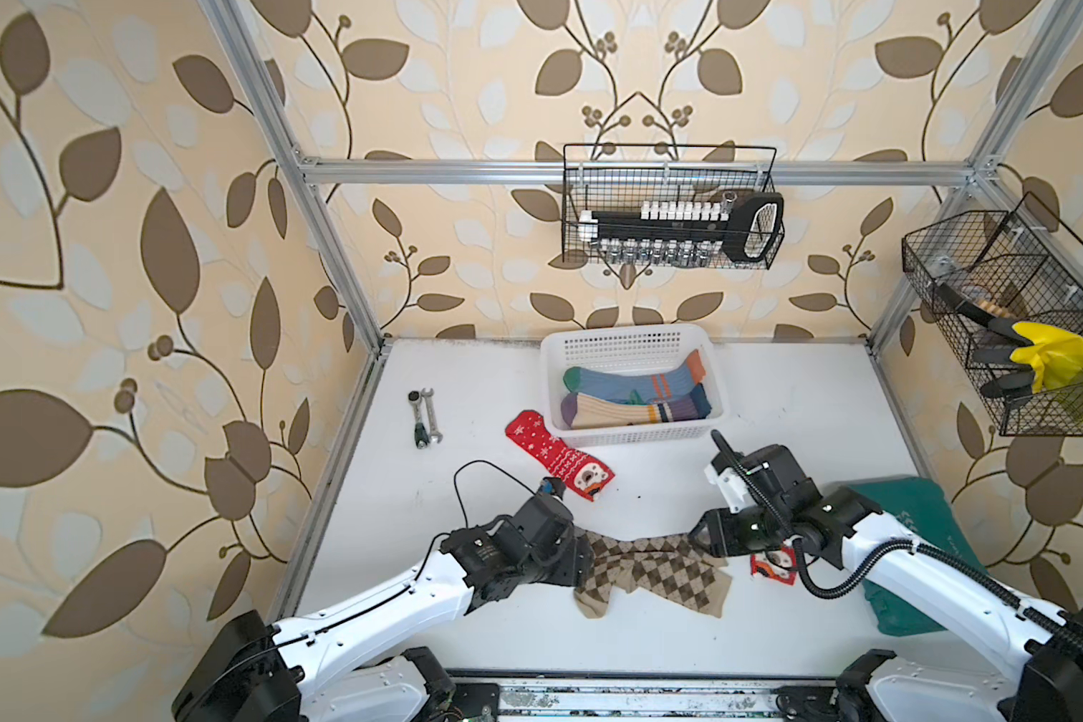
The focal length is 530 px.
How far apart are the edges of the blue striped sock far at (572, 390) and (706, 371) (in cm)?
28.1
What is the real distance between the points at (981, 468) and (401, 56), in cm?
119.7
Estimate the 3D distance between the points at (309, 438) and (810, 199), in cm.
105.3
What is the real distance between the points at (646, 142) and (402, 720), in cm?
92.6
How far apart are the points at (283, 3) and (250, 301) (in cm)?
43.8
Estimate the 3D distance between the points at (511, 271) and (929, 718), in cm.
97.6
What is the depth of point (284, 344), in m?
0.92
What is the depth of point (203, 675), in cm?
43.4
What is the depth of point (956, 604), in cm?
47.4
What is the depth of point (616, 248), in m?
0.89
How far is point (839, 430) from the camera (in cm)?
107.9
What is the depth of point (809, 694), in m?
0.76
